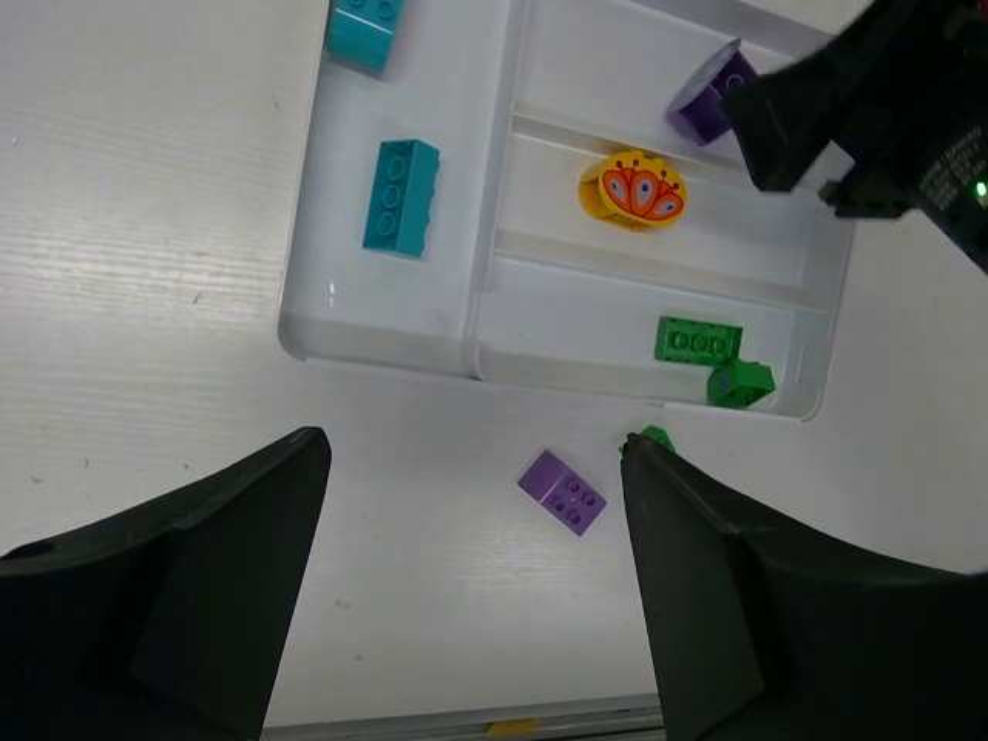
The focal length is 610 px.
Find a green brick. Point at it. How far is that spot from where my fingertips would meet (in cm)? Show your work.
Where the fingertips would meet: pixel (469, 444), depth: about 14.9 cm
Green brick: pixel (695, 343), depth: about 42.9 cm
Forward = object depth - fingertip depth = 42.9 - 14.9 = 28.0 cm
Right of the fingertips: about 14.9 cm
Down from the fingertips: about -4.0 cm
Straight-line distance = sqrt(forward^2 + right^2 + down^2) = sqrt(28.0^2 + 14.9^2 + (-4.0)^2) = 32.0 cm
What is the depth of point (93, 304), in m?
0.33
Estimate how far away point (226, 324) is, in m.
0.35
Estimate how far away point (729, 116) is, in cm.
31.7
